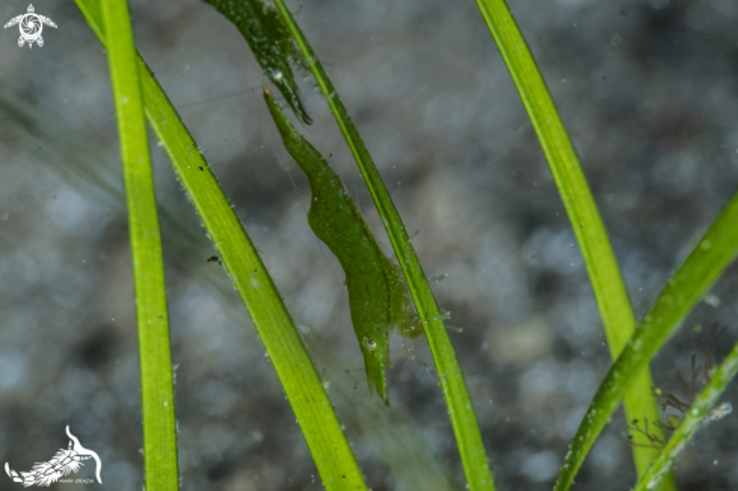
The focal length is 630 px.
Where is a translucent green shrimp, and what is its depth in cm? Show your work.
Pixel: (355, 256)
Endpoints: (264, 89), (385, 401)
Size in the image = √((385 - 264)² + (401 - 89)²) = 335 px
Real size ≈ 2.4 cm
Distance from the camera = focal length · real size / size in the image = 630 · 2.4 / 335 = 4.5 cm
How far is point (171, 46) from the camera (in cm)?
5.2
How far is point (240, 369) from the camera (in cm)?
5.5
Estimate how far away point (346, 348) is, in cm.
5.5
